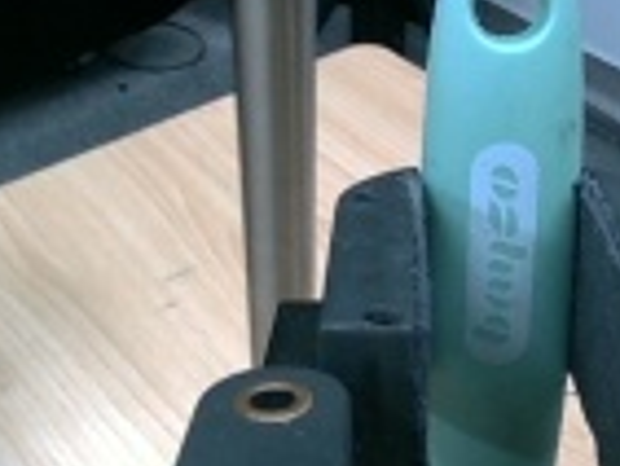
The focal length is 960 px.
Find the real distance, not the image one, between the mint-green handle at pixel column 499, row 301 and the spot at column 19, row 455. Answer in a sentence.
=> The real-world distance between the mint-green handle at pixel column 499, row 301 and the spot at column 19, row 455 is approximately 44.6 cm.
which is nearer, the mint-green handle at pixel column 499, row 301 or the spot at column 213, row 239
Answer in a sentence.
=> Of the mint-green handle at pixel column 499, row 301 and the spot at column 213, row 239, the lower depth value goes to the mint-green handle at pixel column 499, row 301.
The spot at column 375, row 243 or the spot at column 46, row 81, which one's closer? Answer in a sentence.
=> The nearer to the camera, of the spot at column 46, row 81 and the spot at column 375, row 243, is the spot at column 375, row 243.
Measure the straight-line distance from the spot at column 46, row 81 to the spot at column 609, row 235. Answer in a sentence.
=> The Euclidean distance from the spot at column 46, row 81 to the spot at column 609, row 235 measures 186.4 cm.
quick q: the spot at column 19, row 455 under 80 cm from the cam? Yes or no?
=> yes
